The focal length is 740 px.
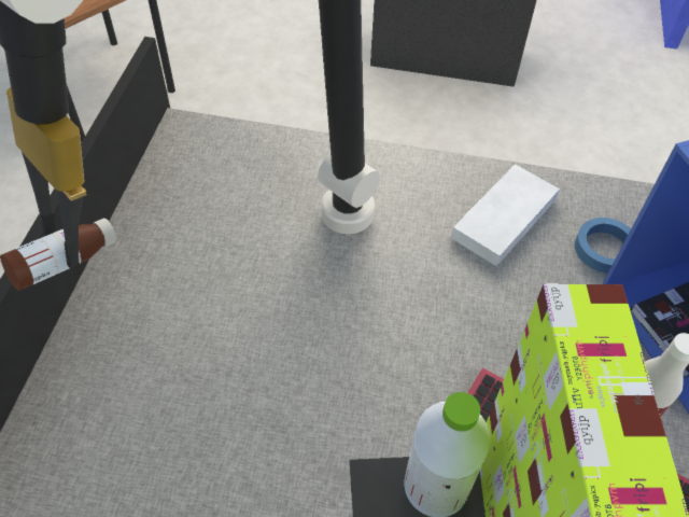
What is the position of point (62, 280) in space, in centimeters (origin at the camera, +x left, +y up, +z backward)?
(44.4, -3.5, -116.0)

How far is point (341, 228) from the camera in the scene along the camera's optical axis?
1269mm

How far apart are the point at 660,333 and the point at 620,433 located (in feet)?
2.45

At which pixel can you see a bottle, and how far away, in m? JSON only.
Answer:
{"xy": [447, 455], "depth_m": 0.630}

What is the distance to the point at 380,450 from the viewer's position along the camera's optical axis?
1.05m

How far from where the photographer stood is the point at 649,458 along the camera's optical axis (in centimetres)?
46.2

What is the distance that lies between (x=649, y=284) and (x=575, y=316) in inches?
30.61

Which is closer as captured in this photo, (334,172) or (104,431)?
(104,431)

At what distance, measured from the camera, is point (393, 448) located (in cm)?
105.0

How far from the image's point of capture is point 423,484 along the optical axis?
68.4 centimetres

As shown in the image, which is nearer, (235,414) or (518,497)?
(518,497)

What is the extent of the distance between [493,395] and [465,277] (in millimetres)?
228

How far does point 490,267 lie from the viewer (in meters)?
1.25

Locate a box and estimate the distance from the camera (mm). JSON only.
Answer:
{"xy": [505, 214], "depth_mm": 1278}

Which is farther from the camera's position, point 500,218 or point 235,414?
point 500,218

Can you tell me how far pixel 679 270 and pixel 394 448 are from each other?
0.59 m

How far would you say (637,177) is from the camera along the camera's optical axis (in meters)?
2.51

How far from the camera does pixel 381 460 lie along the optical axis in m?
0.77

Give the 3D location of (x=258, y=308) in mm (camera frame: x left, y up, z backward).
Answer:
(138, -81, -1188)
